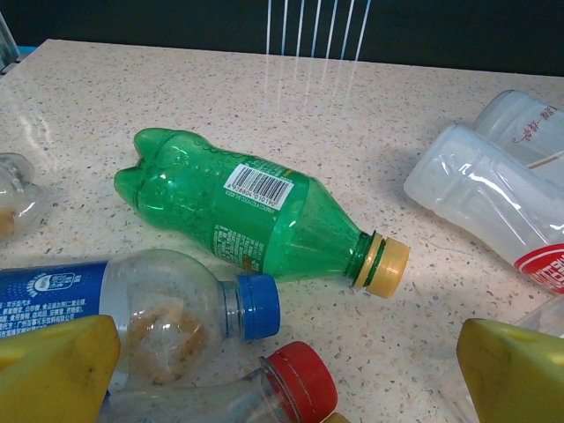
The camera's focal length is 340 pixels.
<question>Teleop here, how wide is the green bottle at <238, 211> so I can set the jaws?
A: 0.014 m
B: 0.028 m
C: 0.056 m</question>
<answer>C</answer>
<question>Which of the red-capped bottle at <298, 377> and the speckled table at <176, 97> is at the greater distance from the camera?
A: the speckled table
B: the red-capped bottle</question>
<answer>A</answer>
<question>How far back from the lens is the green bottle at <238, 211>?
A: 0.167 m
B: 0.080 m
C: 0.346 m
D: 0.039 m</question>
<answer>A</answer>
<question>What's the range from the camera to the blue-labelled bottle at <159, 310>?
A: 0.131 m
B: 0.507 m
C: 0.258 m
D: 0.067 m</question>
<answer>A</answer>
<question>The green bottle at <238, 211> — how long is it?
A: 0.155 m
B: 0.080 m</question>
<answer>A</answer>
